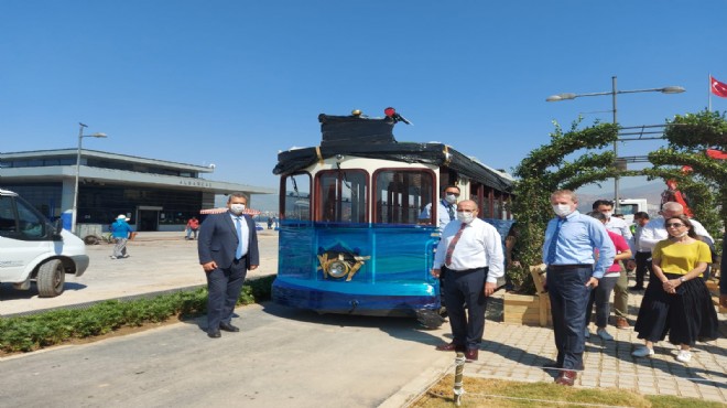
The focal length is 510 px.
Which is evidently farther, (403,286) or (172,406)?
(403,286)

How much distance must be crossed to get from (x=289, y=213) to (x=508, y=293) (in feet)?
12.0

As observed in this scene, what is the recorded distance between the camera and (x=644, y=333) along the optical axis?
5.70m

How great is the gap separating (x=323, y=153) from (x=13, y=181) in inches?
1726

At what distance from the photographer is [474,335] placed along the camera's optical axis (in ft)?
18.9

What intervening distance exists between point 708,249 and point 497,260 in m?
2.26

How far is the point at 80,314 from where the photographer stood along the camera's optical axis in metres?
6.74

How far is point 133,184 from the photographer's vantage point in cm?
4297

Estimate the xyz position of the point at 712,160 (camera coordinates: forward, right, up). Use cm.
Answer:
(886, 602, 75)

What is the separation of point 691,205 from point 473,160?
24.8 ft

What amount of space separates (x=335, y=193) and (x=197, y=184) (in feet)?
135

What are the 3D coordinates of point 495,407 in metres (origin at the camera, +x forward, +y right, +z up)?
(4.03, 1.03, -1.60)

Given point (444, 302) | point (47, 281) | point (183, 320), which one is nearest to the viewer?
point (444, 302)

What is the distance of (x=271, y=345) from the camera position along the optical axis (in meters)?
6.30

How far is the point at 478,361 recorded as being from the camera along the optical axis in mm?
5629

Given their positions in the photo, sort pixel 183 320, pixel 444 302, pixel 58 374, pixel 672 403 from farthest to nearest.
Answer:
1. pixel 183 320
2. pixel 444 302
3. pixel 58 374
4. pixel 672 403

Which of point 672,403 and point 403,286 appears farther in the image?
point 403,286

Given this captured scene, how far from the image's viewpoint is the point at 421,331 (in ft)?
23.6

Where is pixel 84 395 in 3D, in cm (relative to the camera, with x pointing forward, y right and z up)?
(445, -242, -166)

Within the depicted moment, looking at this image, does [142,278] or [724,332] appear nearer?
[724,332]

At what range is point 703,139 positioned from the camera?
28.4 ft

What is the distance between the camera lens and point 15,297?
1024cm

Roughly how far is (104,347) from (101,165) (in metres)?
44.9
